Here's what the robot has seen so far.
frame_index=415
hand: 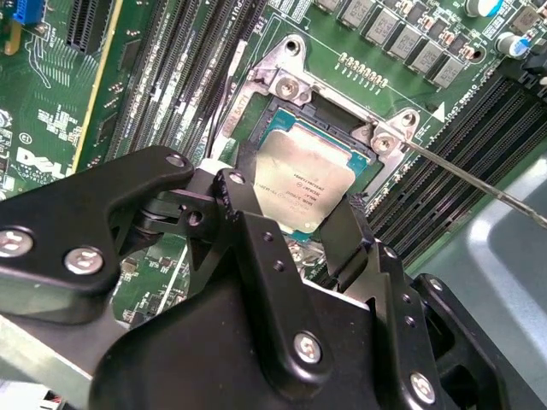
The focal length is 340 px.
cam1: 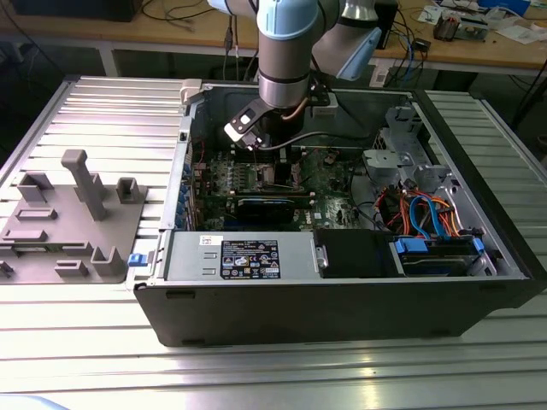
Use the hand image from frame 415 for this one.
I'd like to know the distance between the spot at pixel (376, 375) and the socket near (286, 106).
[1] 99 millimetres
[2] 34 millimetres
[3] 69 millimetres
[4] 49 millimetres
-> [1] 99 millimetres
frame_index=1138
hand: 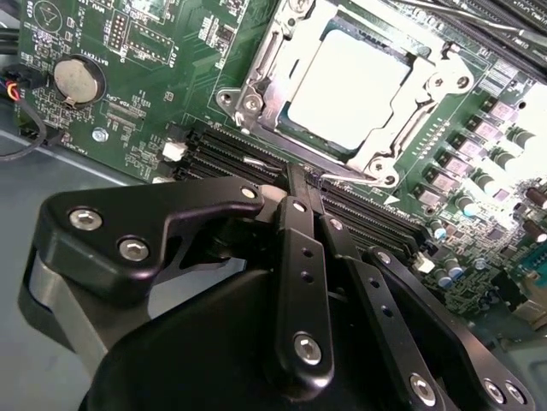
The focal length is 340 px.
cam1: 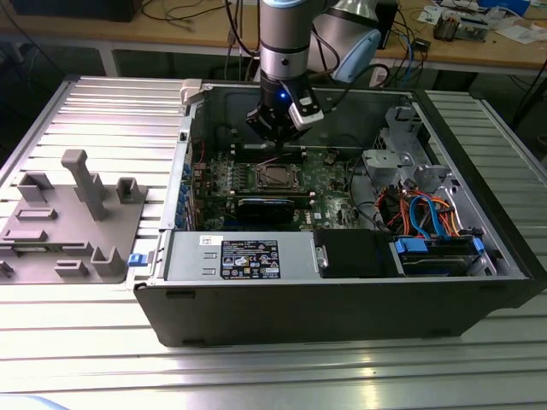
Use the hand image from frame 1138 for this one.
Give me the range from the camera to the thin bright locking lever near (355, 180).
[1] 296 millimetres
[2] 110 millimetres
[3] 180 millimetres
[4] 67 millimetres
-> [3] 180 millimetres
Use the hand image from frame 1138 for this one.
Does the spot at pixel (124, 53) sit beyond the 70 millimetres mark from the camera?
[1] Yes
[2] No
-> [1] Yes
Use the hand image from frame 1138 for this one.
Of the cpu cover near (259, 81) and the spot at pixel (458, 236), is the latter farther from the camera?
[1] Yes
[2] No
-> [1] Yes
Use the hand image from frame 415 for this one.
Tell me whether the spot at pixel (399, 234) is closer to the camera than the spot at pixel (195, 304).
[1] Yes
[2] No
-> [2] No
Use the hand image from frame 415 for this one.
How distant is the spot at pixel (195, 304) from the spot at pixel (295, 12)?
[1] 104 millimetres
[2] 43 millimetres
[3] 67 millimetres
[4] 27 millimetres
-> [1] 104 millimetres
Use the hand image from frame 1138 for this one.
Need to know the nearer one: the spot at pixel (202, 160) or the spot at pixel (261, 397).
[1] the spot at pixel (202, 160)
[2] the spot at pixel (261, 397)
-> [2] the spot at pixel (261, 397)
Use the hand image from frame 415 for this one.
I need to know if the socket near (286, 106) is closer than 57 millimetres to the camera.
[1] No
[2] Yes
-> [1] No
